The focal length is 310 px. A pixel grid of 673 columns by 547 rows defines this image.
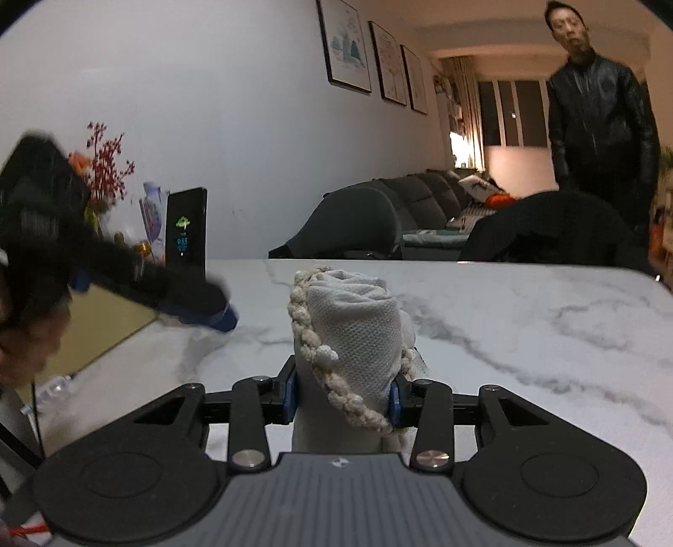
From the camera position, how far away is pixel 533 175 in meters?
3.525

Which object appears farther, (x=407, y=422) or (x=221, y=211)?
(x=221, y=211)

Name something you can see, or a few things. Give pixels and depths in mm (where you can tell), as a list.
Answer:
- shopping bag [349,341]: 111 mm
- lit phone [185,232]: 413 mm
- marble table [526,316]: 327 mm
- black jacket [602,126]

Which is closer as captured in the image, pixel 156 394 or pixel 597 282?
pixel 156 394

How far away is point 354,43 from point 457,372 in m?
2.143

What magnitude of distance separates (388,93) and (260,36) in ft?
4.466

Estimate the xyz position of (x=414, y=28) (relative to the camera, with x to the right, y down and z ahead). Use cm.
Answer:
(83.0, -290.4, 247.7)

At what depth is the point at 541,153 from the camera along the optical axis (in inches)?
135.25

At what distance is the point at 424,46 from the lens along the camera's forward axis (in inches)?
107.61

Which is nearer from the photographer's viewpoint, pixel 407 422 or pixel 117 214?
pixel 407 422

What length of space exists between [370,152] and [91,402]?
2.014 meters

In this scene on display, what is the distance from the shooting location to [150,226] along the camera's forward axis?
0.469 metres

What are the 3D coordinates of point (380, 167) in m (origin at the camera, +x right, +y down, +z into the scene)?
(0.290, -0.865, 2.060)

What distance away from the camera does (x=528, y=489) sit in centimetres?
4.3

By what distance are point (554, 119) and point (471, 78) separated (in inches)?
139.86

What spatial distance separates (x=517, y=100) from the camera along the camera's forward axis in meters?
3.405

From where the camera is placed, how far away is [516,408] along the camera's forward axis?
2.97 inches

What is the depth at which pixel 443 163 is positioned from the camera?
3441mm
